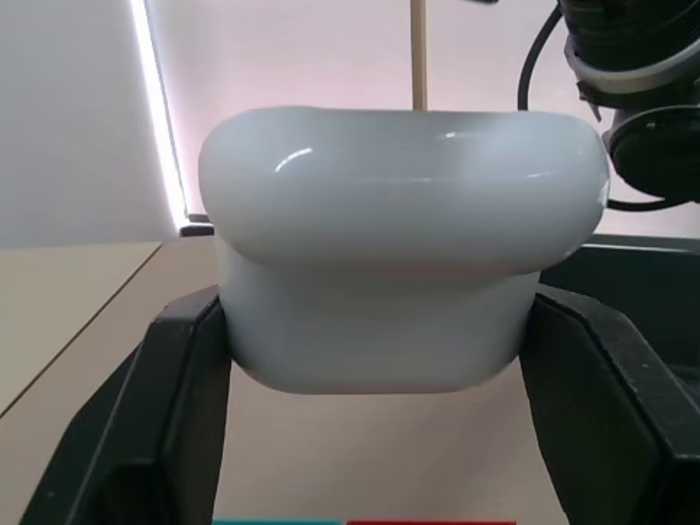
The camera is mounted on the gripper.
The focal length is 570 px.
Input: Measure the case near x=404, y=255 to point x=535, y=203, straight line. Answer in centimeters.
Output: 1.7 centimeters
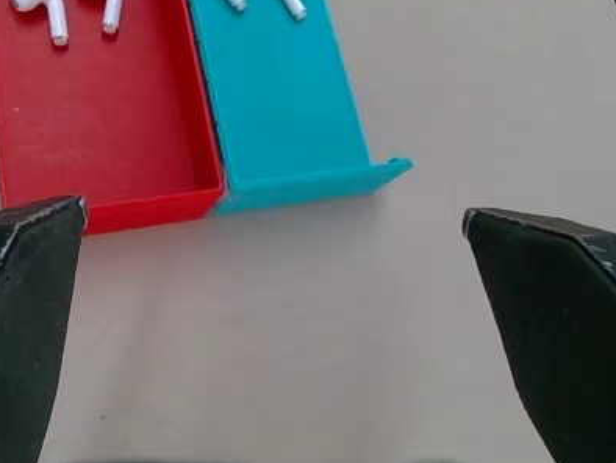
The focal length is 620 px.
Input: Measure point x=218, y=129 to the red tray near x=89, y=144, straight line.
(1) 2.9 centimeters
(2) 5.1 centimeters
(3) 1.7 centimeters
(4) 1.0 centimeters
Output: (2) 5.1 centimeters
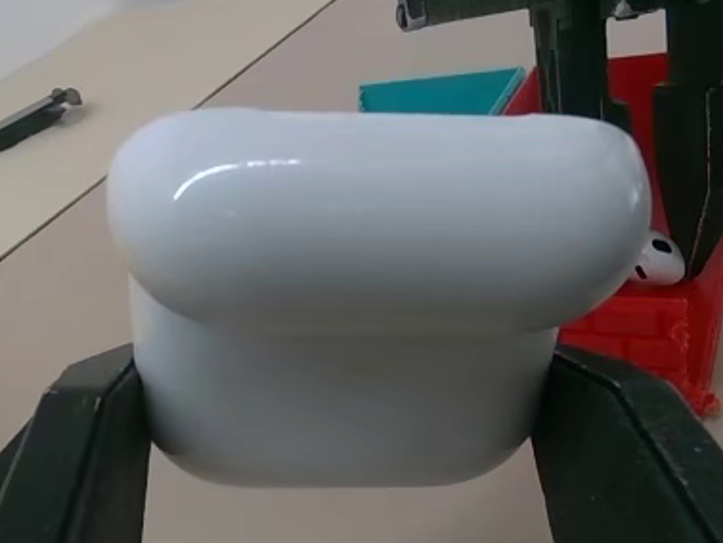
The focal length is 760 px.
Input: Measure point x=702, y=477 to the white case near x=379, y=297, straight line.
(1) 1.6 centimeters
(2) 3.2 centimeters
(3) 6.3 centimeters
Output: (2) 3.2 centimeters
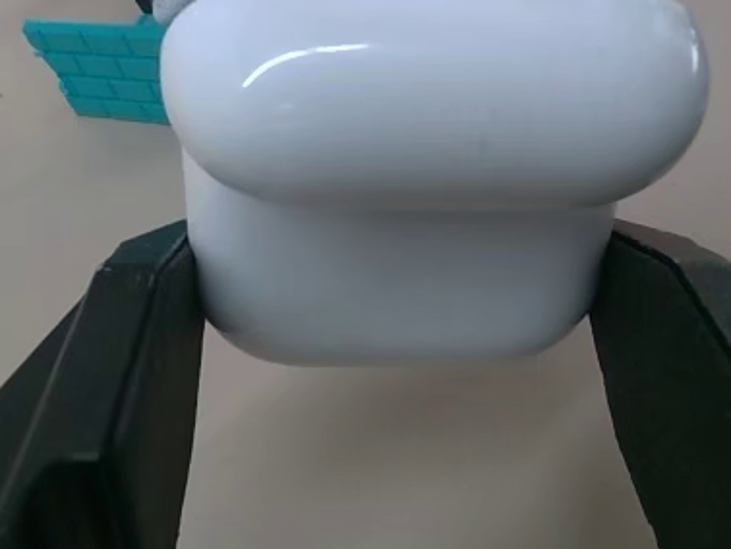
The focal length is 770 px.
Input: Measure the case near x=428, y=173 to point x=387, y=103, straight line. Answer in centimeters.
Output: 0.8 centimeters
